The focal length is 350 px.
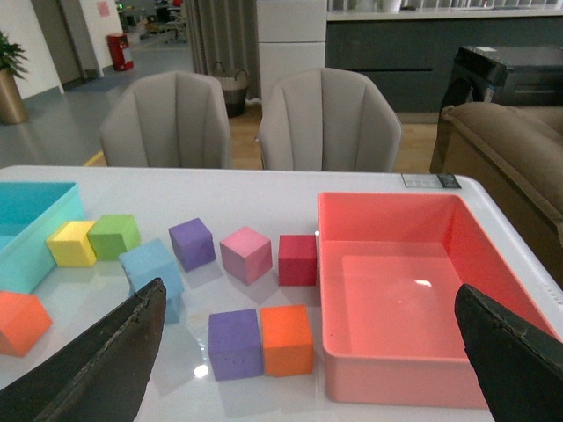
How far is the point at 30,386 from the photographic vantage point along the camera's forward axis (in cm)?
6.2

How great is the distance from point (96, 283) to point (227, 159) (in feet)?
2.147

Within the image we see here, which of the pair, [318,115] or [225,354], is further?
[318,115]

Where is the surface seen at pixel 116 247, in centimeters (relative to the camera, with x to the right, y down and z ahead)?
(-28.9, 5.7, 60.9)

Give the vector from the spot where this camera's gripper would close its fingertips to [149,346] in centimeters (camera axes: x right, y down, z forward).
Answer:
(-4.1, 1.1, -1.2)

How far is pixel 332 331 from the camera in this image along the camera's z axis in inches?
19.13

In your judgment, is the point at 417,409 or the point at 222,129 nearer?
the point at 417,409

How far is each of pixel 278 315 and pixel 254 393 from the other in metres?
0.097

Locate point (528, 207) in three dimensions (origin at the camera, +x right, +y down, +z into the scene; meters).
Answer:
(0.751, -0.024, 1.058)

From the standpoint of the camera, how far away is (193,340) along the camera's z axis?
1.593 feet

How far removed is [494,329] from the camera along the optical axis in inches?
3.24

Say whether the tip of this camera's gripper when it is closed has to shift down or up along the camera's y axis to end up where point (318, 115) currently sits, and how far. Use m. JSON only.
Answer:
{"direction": "up", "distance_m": 0.337}

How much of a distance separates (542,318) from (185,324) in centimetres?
44.5

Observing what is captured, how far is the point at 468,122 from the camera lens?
144.3 centimetres

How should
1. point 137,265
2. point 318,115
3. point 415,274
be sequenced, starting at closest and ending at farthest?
1. point 137,265
2. point 415,274
3. point 318,115

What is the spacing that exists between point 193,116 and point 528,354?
1194 mm

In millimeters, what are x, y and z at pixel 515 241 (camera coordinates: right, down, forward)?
(440, 49, 653)

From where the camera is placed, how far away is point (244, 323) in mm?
430

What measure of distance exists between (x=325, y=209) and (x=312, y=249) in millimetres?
101

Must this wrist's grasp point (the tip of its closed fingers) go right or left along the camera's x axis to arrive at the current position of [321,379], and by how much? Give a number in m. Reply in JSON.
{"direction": "right", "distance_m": 0.041}

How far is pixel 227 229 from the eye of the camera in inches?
27.66

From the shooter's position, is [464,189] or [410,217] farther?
[464,189]

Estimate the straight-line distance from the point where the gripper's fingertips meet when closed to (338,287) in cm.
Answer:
47.3

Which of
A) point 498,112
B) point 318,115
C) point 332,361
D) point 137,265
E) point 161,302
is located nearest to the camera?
point 161,302

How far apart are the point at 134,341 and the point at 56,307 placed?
1.860 ft

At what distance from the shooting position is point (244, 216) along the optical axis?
74.3cm

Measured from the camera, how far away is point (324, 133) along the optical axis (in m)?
1.124
